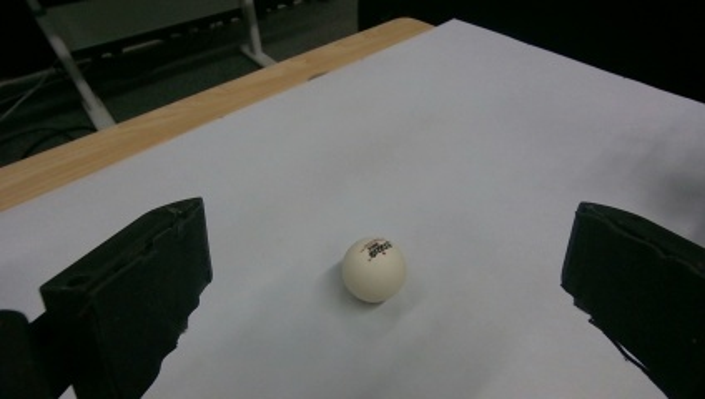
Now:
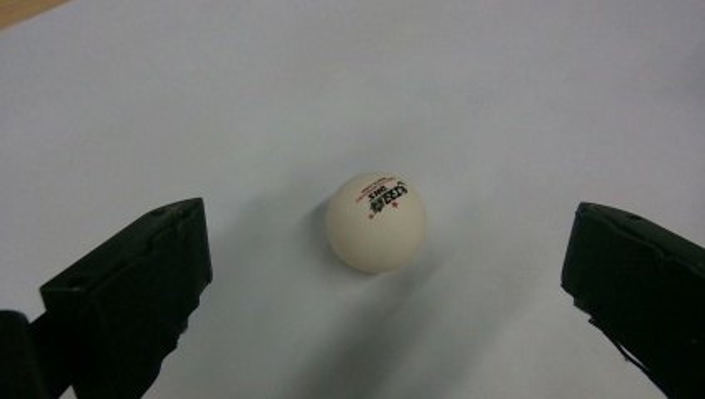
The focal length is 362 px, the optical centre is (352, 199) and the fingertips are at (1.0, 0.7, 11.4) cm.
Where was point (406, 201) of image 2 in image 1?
[391, 252]
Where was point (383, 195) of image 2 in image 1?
[376, 248]
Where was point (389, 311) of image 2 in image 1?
[384, 331]
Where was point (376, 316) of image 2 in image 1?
[374, 334]
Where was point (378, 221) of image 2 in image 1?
[374, 263]
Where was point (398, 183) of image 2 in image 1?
[386, 242]
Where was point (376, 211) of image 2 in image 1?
[372, 257]
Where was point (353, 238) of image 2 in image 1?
[358, 274]
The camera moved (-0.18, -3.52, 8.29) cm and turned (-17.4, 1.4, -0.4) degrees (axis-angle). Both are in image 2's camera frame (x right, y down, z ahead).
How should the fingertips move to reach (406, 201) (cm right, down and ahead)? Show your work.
Match in image 1: (391, 252)
Lens distortion: small
With the camera's turn undone = (391, 252) rotated by (17.4, -1.4, 0.4) degrees = (382, 141)
Shift in y = 141 - 201 = -60 px
Pixels from centre = 141 - 199 = -58 px
Depth = (focal length × move down - pixels from centre × move ahead) / shift = (362 × (-3.52) - (-58) × 8.29) / (-60) = (-1274.24 - (-480.82)) / (-60) = -793.42 / (-60) = 13.2 cm
Right of the camera = (x - centre x) × depth / focal length = (406 - 352) × 13.2 / 362 = 2.0 cm
Down from the camera = (y - centre y) × depth / focal length = (201 - 199) × 13.2 / 362 = 0.1 cm
From the fingertips = (right, down, depth) - fingertips = (2.0, 0.1, 13.2) - (1.0, 0.7, 11.4) = (1.0, -0.6, 1.8) cm
Would closing now pinch that exact spot? no
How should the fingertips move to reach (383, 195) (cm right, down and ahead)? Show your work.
Match in image 1: (376, 248)
Lens distortion: small
With the camera's turn undone = (376, 248) rotated by (17.4, -1.4, 0.4) degrees = (367, 137)
Shift in y = 137 - 195 = -58 px
Pixels from centre = 137 - 199 = -62 px
Depth = (focal length × move down - pixels from centre × move ahead) / shift = (362 × (-3.52) - (-62) × 8.29) / (-58) = (-1274.24 - (-513.98)) / (-58) = -760.26 / (-58) = 13.1 cm
Right of the camera = (x - centre x) × depth / focal length = (383 - 352) × 13.1 / 362 = 1.1 cm
Down from the camera = (y - centre y) × depth / focal length = (195 - 199) × 13.1 / 362 = -0.1 cm
From the fingertips = (right, down, depth) - fingertips = (1.1, -0.1, 13.1) - (1.0, 0.7, 11.4) = (0.1, -0.8, 1.7) cm
Would closing now pinch that exact spot? no
